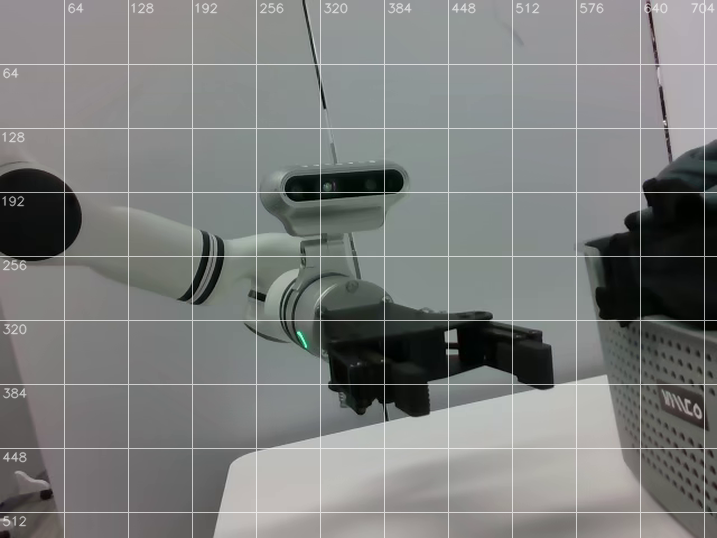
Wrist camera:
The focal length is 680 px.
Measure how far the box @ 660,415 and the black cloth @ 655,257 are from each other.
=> About 4.4 in.
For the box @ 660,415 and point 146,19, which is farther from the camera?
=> Point 146,19.
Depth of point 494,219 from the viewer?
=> About 32.6 in.
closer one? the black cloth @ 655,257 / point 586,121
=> The black cloth @ 655,257.
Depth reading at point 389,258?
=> About 32.4 in.
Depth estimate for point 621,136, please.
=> About 32.6 in.
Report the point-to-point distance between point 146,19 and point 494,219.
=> About 18.1 in.
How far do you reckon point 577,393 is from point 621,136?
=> About 12.4 in.
